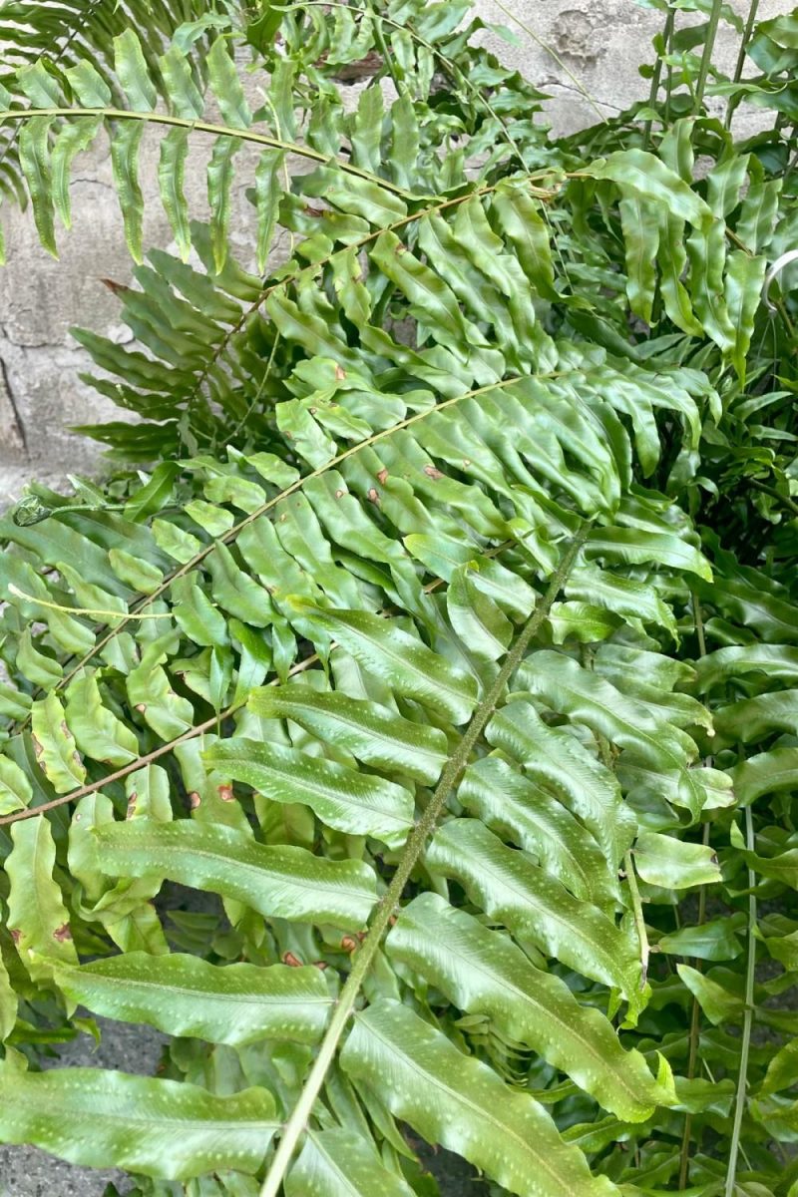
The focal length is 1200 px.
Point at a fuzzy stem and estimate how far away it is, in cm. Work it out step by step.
Location: (697, 964)
Edges: (683, 1184), (693, 595)
Size in the image = √((693 - 683)² + (1184 - 595)²) = 589 px
Physical size ≈ 29.8 cm
Distance from the camera = focal length × physical size / size in the image = 1200 × 29.8 / 589 = 60.7 cm
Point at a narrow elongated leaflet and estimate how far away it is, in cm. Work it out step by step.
Location: (240, 869)
Edges: (95, 836), (375, 900)
Size in the image = √((375 - 95)² + (900 - 836)²) = 287 px
Physical size ≈ 11.2 cm
Distance from the camera = focal length × physical size / size in the image = 1200 × 11.2 / 287 = 46.8 cm
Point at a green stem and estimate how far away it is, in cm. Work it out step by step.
Location: (263, 510)
Edges: (19, 725), (556, 371)
Size in the image = √((556 - 19)² + (725 - 371)²) = 643 px
Physical size ≈ 32.1 cm
Distance from the camera = focal length × physical size / size in the image = 1200 × 32.1 / 643 = 59.9 cm
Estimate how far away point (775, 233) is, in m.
0.717
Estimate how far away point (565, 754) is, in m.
0.522
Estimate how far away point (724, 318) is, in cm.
64.4
